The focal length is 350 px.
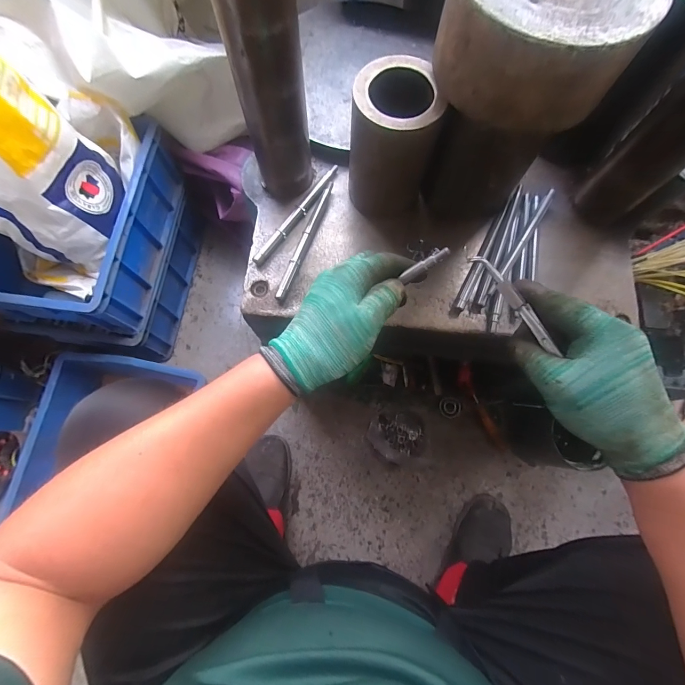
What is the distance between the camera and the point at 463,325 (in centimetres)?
40.5

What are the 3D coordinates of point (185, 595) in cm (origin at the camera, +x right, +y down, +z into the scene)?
(-16.0, 25.9, 36.3)

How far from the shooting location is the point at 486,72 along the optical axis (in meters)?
0.256

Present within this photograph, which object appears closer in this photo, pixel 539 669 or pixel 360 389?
pixel 539 669

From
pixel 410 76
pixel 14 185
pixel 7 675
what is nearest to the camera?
pixel 7 675

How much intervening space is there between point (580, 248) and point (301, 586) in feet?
1.641

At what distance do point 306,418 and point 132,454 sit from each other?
0.545 m

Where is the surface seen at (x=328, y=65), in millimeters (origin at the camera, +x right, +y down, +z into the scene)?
(-18, -376, 482)

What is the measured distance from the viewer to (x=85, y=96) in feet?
2.039

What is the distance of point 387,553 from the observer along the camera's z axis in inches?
28.74

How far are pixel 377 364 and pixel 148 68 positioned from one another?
2.222 feet

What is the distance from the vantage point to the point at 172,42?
59.8 centimetres

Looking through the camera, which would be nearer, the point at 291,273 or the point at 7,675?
the point at 7,675

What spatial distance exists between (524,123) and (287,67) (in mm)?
208

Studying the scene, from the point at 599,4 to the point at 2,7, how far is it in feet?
2.801

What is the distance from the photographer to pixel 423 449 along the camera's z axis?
29.30 inches

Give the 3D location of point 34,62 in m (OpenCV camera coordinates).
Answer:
(-0.520, -0.472, 0.597)

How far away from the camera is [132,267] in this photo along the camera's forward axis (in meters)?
0.655

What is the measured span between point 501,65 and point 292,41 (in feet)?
0.565

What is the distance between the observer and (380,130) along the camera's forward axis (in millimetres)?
316

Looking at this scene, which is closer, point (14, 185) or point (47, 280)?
point (14, 185)

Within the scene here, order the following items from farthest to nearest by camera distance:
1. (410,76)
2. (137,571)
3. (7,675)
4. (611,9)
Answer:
(410,76)
(137,571)
(611,9)
(7,675)

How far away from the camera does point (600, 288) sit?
0.418 m
